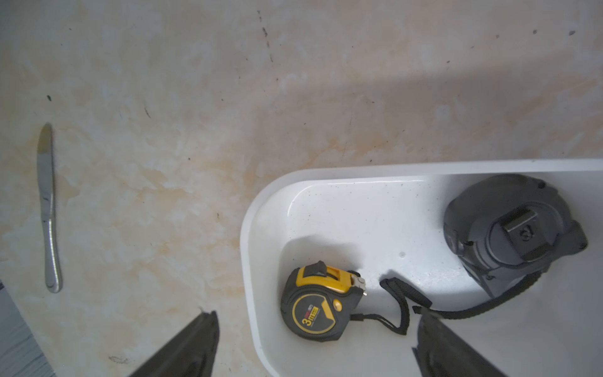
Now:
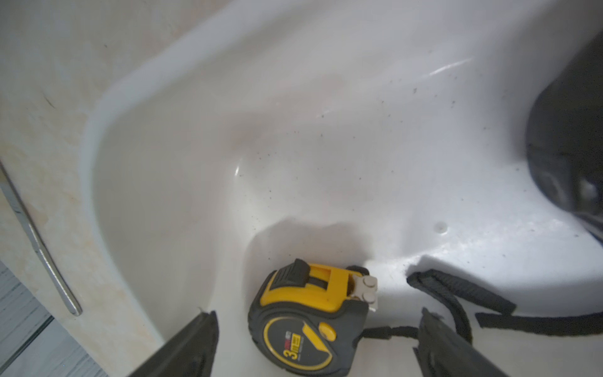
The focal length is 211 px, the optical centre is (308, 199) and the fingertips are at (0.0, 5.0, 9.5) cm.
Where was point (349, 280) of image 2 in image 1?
[350, 277]
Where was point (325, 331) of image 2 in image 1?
[337, 304]
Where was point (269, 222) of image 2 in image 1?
[301, 235]
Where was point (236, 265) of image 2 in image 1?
[273, 260]
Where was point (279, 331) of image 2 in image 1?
[305, 305]
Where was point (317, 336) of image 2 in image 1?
[330, 308]
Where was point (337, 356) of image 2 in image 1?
[338, 323]
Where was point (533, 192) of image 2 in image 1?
[444, 244]
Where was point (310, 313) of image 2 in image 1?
[329, 292]
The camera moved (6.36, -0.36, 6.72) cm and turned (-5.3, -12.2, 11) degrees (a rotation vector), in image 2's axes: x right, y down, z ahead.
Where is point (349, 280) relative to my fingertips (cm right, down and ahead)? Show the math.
In image 1: (350, 277)
Lens distortion: small
With the camera's turn undone = (350, 277) rotated by (5.3, 12.2, -11) degrees = (411, 246)
Disparity in x = 411 − 349 = 62 px
Pixels from centre = 411 − 308 = 103 px
Depth = (focal length × move right − pixels from centre × move ahead) ÷ disparity = (211 × 6.36 − 103 × 6.72) ÷ 62 = (1341.96 − 692.16) ÷ 62 = 649.8 ÷ 62 = 10.5 cm
Right of the camera ≈ 2.0 cm
Down from the camera ≈ 3.8 cm
Offset = (right, down, depth) − fingertips = (2.0, 3.8, 10.5) − (0.0, 5.0, 9.5) = (2.0, -1.2, 1.0) cm
Between the fingers? maybe
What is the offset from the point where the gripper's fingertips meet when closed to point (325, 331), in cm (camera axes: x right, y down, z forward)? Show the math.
In image 1: (337, 304)
Lens distortion: small
With the camera's turn undone = (337, 304) rotated by (5.3, 12.2, -11) degrees = (401, 275)
Disparity in x = 401 − 325 = 76 px
Pixels from centre = 401 − 308 = 93 px
Depth = (focal length × move right − pixels from centre × move ahead) ÷ disparity = (211 × 6.36 − 93 × 6.72) ÷ 76 = (1341.96 − 624.96) ÷ 76 = 717 ÷ 76 = 9.4 cm
Right of the camera ≈ 0.8 cm
Down from the camera ≈ 5.5 cm
Offset = (right, down, depth) − fingertips = (0.8, 5.5, 9.4) − (0.0, 5.0, 9.5) = (0.8, 0.5, -0.1) cm
Between the fingers? yes
